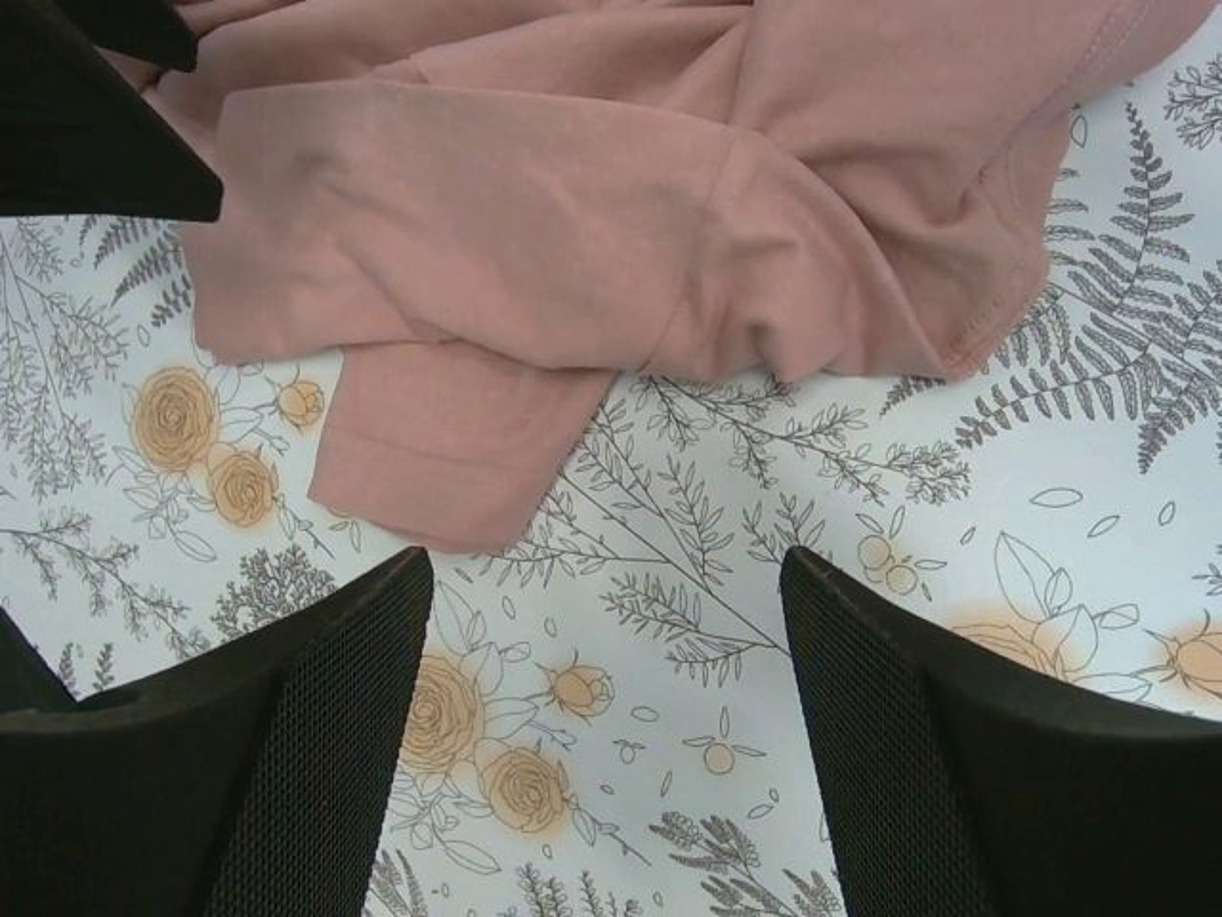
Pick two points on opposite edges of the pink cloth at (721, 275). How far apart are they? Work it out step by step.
Physical size ≈ 26.8 cm
Opposite edges: (193, 275), (1045, 275)
Apparent size = 1045 − 193 = 852 px
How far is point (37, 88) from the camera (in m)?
0.159
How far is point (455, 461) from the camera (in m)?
0.238
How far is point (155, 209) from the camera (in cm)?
18.9
